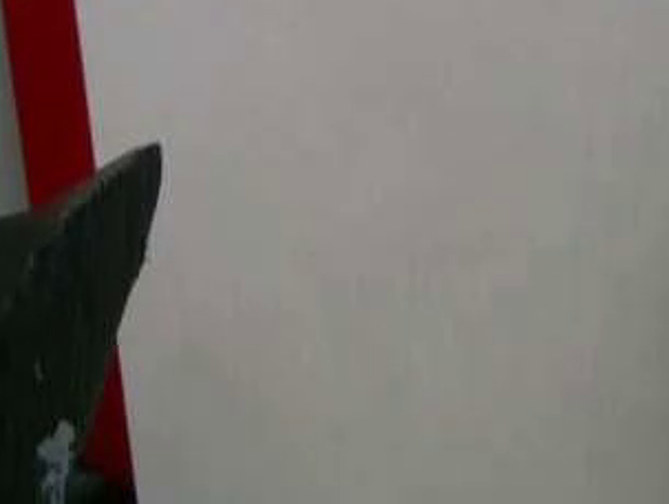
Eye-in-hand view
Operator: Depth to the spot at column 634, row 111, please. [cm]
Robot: 40.7
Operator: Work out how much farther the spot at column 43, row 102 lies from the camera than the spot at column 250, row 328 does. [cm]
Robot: 13.3
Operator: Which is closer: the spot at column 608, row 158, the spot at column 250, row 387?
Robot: spot at column 608, row 158
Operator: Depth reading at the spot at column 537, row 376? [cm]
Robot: 47.6
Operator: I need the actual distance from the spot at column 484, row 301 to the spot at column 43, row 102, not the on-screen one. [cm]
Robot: 42.3
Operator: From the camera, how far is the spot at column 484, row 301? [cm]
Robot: 46.9
